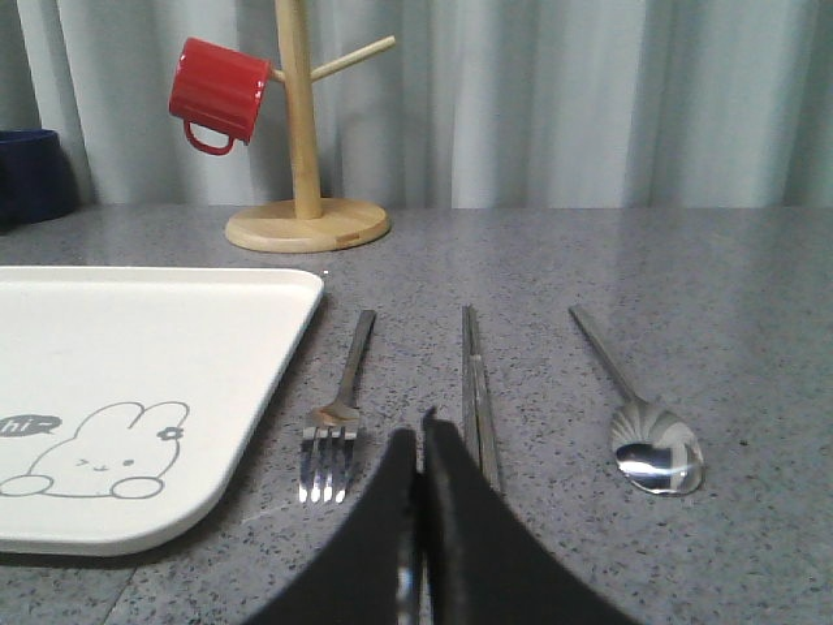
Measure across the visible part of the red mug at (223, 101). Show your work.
True span ~ 6.7 cm
Edge pixels: (172, 86), (257, 112)
Span in pixels = sqrt((257 - 172)**2 + (112 - 86)**2) = 89 px
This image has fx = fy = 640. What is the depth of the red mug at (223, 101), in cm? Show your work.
Depth = focal length * true span / span in pixels = 640 * 6.7 / 89 = 48.2 cm
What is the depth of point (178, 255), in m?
0.528
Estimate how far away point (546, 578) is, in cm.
6.8
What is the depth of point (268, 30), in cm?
63.1
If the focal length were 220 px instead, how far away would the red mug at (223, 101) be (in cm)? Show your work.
Depth = focal length * true span / span in pixels = 220 * 6.7 / 89 = 16.6 cm
